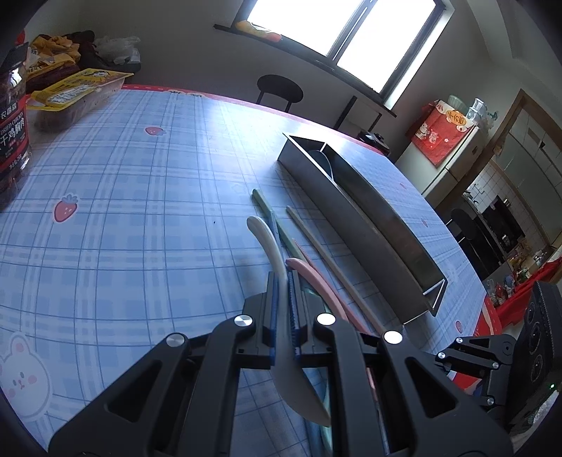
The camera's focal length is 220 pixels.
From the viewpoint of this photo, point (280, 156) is 30 centimetres away.
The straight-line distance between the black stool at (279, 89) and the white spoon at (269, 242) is 105 centimetres.
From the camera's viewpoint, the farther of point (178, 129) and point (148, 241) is point (178, 129).
